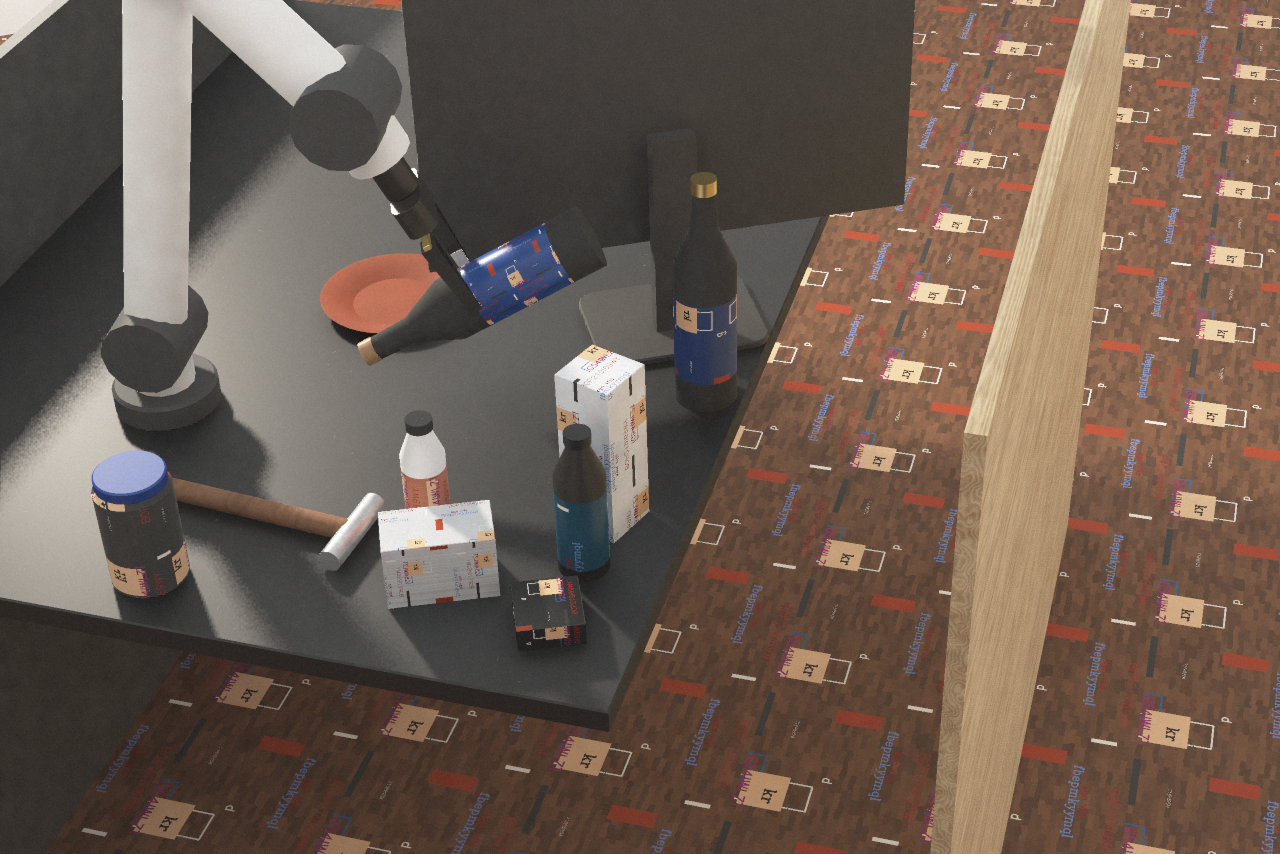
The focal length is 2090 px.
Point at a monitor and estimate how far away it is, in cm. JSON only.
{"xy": [655, 121], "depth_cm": 250.4}
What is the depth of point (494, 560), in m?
2.233
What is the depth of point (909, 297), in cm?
431.0
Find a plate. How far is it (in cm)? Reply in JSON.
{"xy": [376, 291], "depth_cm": 275.7}
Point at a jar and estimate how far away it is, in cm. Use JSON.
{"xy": [139, 524], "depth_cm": 221.0}
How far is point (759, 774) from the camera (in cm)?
323.5
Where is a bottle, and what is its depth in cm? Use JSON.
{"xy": [423, 463], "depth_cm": 227.1}
